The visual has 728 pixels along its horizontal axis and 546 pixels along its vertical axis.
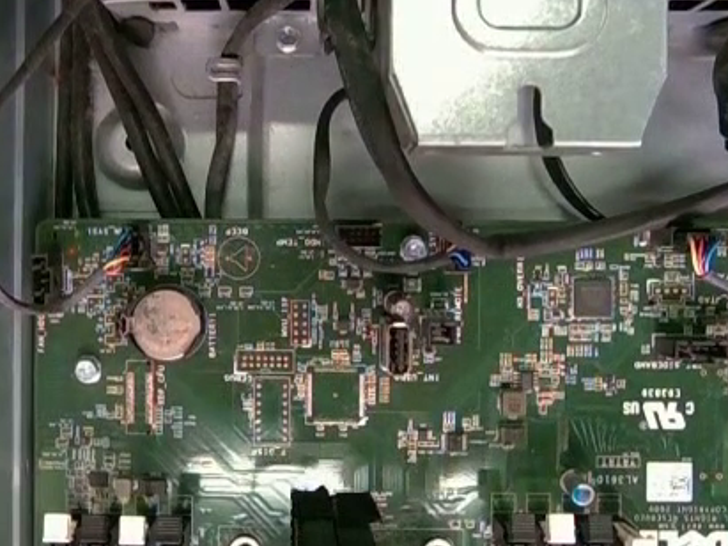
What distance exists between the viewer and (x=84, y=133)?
0.210 meters

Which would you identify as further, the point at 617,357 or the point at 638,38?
the point at 617,357

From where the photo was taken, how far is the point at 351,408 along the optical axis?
20.5cm

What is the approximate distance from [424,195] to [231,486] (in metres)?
0.109

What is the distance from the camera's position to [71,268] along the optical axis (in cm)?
19.7

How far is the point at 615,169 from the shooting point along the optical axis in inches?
8.76

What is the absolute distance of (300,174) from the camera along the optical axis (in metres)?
0.216

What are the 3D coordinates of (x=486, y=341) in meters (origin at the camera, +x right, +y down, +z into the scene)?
(0.035, 0.019, 0.208)

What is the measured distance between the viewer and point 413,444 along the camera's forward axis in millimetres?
207

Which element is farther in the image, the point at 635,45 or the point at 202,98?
the point at 202,98

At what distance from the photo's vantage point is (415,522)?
0.208 m

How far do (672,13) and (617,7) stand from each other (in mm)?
108

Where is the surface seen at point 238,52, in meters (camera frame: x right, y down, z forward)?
(-0.039, -0.068, 0.210)

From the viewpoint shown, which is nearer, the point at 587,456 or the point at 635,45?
the point at 635,45

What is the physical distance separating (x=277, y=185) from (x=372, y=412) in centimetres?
7.4

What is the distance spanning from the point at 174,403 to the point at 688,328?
150 millimetres

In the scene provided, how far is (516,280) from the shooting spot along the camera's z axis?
0.682 ft

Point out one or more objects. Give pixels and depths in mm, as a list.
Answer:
- green circuit board (257,417): 203 mm
